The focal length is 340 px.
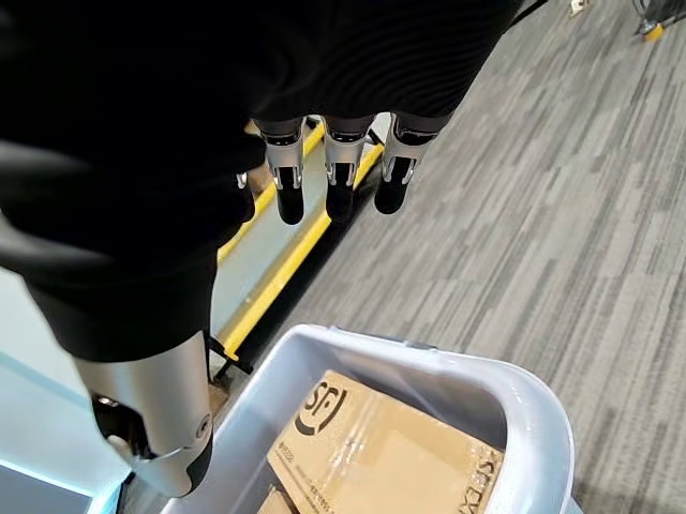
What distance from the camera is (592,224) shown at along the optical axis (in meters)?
0.754

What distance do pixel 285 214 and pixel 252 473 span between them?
342 mm

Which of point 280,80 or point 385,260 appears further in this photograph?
point 385,260

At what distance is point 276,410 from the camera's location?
0.409 metres

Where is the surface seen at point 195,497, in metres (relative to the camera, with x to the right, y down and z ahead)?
(-0.143, 0.245, 0.371)

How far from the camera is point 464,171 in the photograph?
129.6cm

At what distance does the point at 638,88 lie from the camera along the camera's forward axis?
86.9cm

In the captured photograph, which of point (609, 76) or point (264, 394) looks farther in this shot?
point (609, 76)

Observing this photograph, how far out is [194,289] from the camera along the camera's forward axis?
60 millimetres

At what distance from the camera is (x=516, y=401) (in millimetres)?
157

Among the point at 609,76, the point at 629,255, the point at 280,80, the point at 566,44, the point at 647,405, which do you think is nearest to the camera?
the point at 280,80

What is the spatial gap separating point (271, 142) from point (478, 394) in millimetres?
169

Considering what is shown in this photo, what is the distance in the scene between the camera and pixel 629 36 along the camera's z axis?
3.283 feet

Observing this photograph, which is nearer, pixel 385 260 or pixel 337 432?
pixel 337 432

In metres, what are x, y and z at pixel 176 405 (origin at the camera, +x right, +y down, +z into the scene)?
(-0.031, 0.027, 0.069)

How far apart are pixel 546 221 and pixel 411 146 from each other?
35.21 inches

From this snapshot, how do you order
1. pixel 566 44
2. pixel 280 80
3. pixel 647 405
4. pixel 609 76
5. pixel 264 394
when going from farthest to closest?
pixel 566 44 > pixel 609 76 > pixel 647 405 > pixel 264 394 > pixel 280 80

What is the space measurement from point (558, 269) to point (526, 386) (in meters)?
0.729

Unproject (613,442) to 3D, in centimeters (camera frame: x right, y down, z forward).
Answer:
(43.1, 25.5, 50.6)

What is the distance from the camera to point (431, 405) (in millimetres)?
262

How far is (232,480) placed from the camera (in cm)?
38.5

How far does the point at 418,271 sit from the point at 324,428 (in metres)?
0.912

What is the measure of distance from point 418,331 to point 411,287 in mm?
193
